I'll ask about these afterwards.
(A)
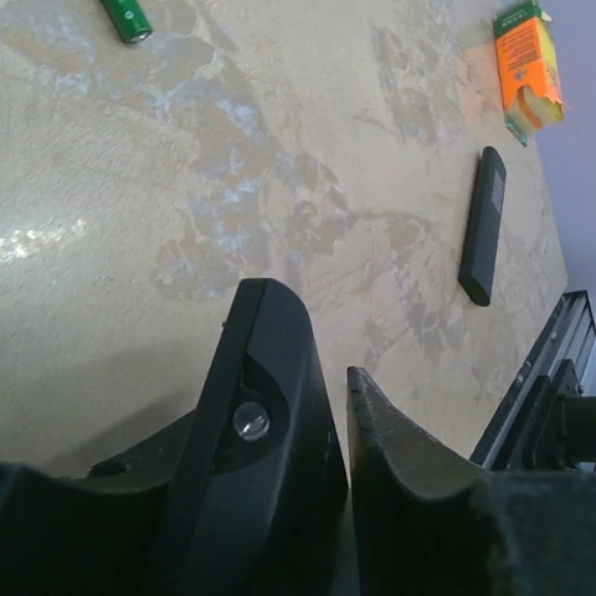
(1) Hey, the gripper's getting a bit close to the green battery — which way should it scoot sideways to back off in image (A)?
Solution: Right.
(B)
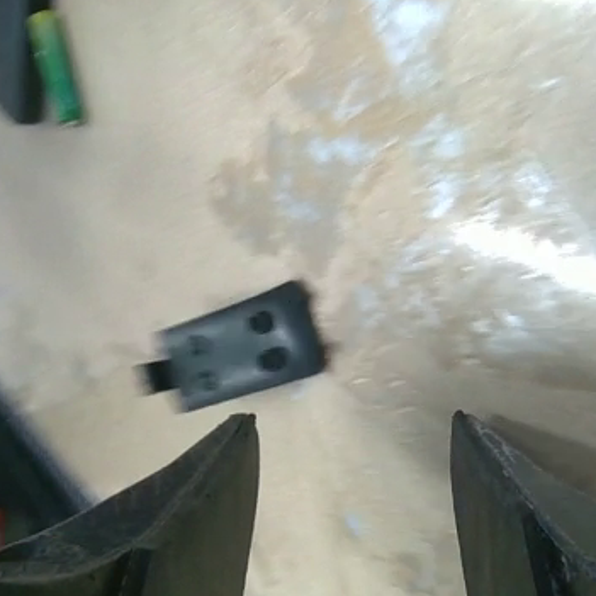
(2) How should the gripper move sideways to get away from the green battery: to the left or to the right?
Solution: Right.
